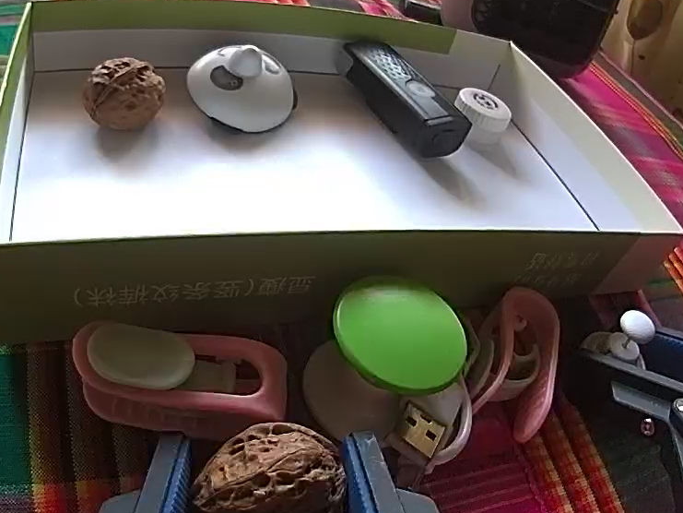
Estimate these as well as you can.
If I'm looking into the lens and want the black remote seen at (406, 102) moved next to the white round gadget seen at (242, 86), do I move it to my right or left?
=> Right
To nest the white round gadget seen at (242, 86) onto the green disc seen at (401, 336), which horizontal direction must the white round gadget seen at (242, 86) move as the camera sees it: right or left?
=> Right
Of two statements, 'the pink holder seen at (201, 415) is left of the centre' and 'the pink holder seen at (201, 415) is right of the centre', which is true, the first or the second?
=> The first
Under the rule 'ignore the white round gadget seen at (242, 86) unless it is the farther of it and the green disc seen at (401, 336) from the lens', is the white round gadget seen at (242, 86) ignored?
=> No
